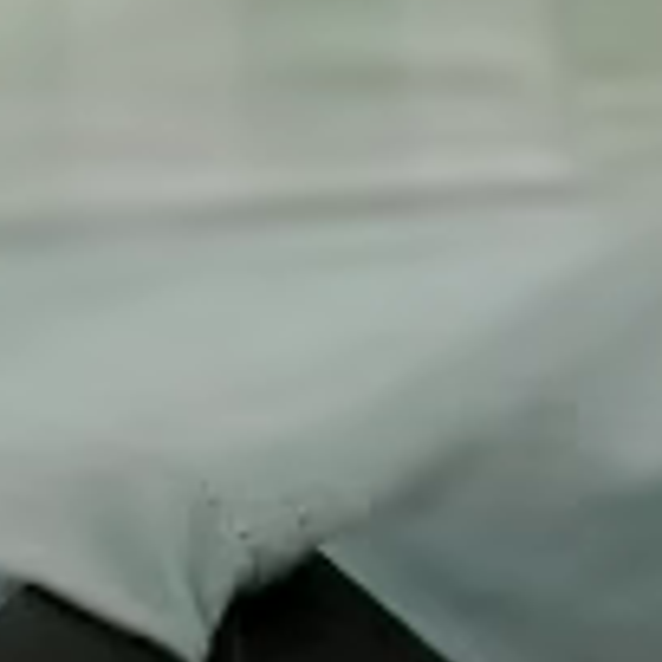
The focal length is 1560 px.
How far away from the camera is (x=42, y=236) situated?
1.100ft

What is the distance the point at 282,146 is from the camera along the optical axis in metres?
0.353

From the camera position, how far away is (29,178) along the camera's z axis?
33.4 centimetres

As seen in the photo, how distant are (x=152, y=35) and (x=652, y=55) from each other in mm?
124

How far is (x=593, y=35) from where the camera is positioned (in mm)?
381

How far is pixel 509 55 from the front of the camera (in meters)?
0.374

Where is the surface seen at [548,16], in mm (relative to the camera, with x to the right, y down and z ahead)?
(52, -76, 378)

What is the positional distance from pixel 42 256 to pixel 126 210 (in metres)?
0.021

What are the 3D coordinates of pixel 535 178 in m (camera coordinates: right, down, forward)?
(0.048, -0.036, 0.374)

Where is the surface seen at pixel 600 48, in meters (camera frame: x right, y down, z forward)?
(0.065, -0.068, 0.382)

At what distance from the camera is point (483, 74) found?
371 millimetres

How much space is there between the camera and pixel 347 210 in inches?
14.10

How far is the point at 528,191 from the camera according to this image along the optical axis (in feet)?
1.222

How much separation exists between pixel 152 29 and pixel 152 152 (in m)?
0.028

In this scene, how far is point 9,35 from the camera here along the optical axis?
336 mm
